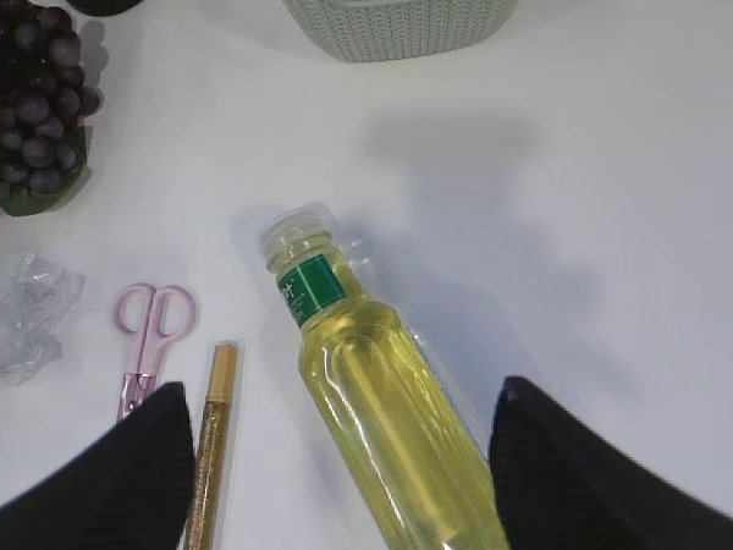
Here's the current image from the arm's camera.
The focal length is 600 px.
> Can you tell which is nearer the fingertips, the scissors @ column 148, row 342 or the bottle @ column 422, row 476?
The bottle
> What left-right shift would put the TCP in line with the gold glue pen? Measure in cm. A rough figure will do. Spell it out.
Seven centimetres to the left
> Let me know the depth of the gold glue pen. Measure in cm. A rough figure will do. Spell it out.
Thirty-three centimetres
